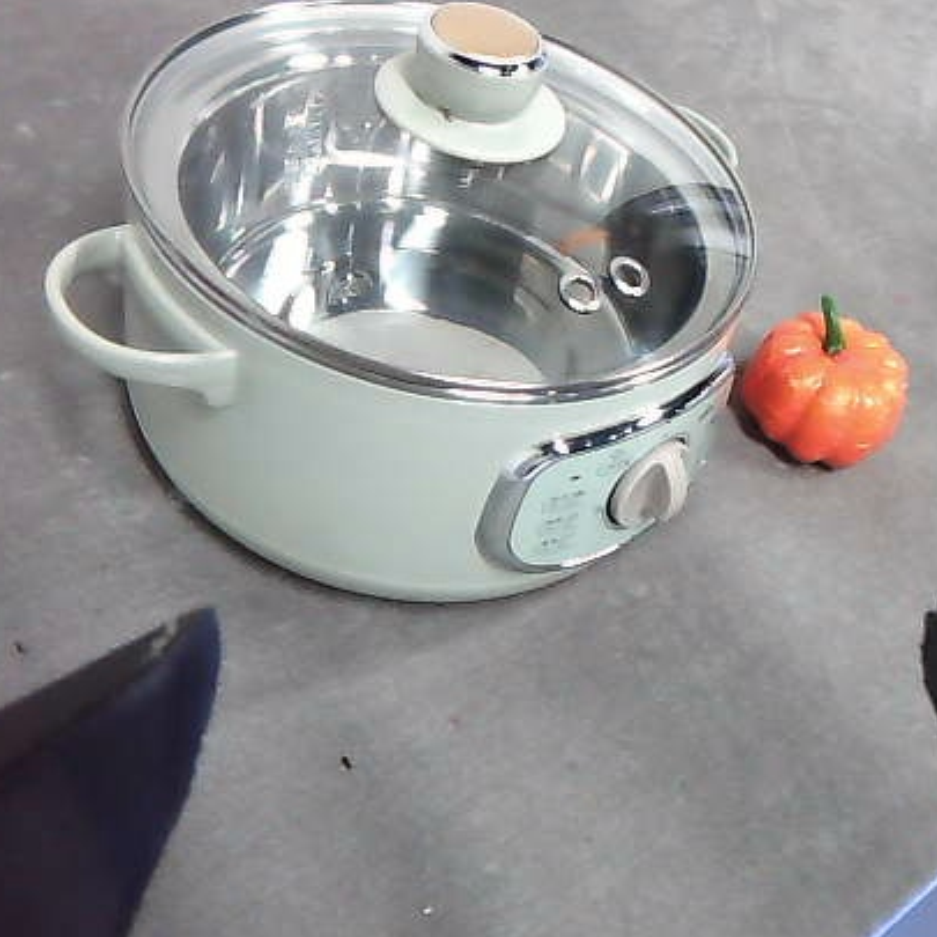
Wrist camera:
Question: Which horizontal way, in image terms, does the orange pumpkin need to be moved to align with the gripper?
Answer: left

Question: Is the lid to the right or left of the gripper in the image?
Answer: left

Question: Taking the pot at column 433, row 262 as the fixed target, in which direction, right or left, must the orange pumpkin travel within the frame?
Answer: left

